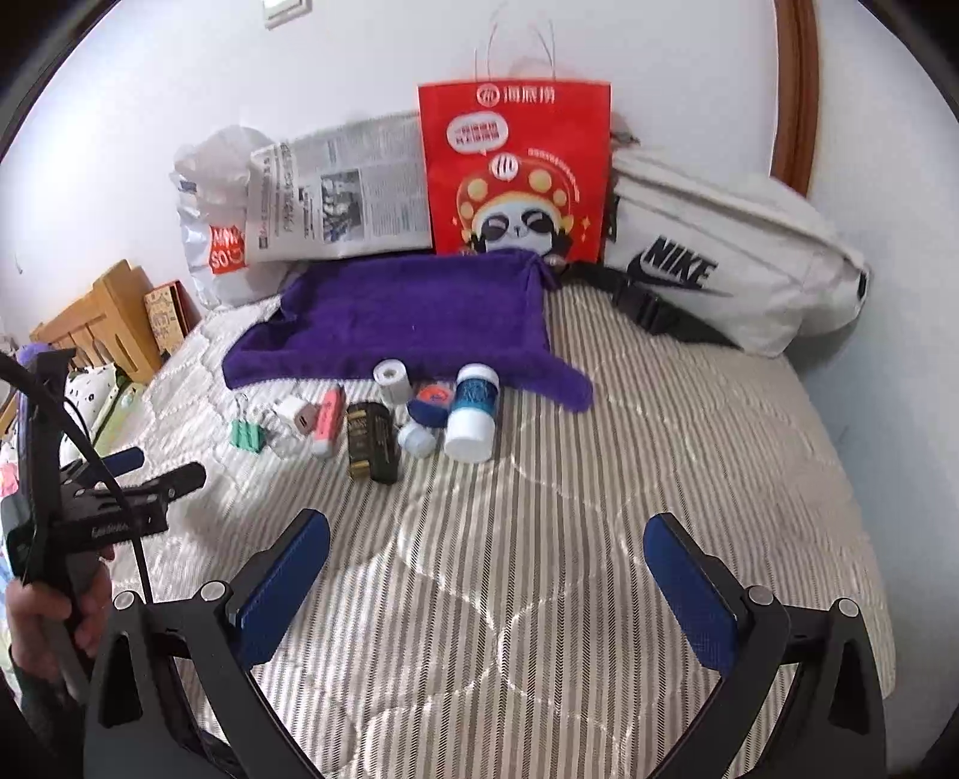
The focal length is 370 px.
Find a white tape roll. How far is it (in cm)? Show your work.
Position in the image: (393, 378)
Opposite edges: (384, 360), (400, 405)
Size in pixels = sqrt((400 - 384)^2 + (405 - 360)^2) = 48 px
Actual size: about 4.3 cm
Depth = focal length * actual size / size in pixels = 370 * 4.3 / 48 = 33.1 cm
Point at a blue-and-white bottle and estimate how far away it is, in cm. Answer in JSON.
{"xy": [472, 414], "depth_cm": 27.6}
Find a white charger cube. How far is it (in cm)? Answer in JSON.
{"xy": [291, 412], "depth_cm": 29.8}
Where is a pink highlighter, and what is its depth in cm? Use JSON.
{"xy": [328, 420], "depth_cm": 30.8}
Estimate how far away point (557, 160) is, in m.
0.364
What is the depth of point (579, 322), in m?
0.406
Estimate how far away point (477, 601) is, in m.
0.211
